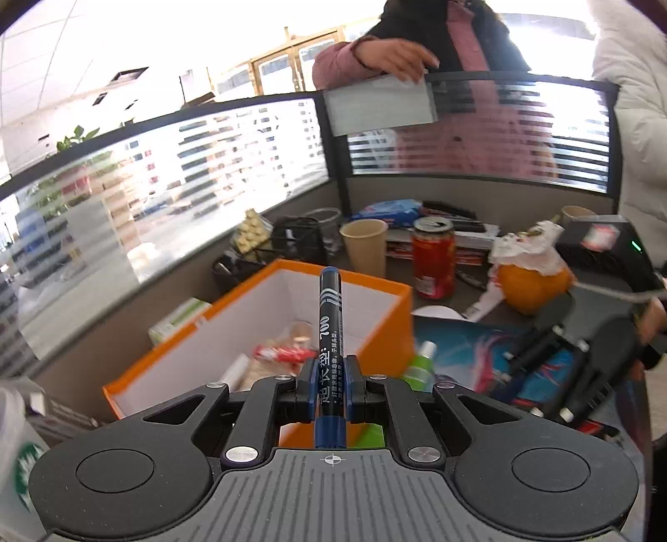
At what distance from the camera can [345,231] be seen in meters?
0.52

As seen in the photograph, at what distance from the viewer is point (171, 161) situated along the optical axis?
380mm

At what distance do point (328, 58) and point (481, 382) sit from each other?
0.64 m

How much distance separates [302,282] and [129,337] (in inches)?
10.18

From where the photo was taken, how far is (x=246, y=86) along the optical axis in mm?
3894

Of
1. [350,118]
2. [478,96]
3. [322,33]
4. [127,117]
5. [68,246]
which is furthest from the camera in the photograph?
[127,117]

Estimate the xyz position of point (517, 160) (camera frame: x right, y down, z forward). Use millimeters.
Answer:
(355, -249, 495)

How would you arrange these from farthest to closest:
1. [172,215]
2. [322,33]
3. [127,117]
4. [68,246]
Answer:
1. [127,117]
2. [322,33]
3. [172,215]
4. [68,246]

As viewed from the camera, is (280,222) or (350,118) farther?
(350,118)

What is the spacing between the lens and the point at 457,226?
55.0cm

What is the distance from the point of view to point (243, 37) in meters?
3.23

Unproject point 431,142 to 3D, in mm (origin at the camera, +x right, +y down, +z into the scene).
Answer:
(200, -302, 575)

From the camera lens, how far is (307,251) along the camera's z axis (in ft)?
1.68

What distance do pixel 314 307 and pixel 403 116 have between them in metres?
0.44

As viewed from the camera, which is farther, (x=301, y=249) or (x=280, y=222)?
(x=280, y=222)

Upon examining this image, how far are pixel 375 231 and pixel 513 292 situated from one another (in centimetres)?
25.2

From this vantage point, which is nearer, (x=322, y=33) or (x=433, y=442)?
(x=433, y=442)

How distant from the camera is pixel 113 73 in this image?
2.60m

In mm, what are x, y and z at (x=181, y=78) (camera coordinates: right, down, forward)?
(-2565, -3502, 3850)

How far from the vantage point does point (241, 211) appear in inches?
20.16

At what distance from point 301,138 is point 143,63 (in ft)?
14.56

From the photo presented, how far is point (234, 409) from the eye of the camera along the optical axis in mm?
86

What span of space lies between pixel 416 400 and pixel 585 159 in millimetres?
618
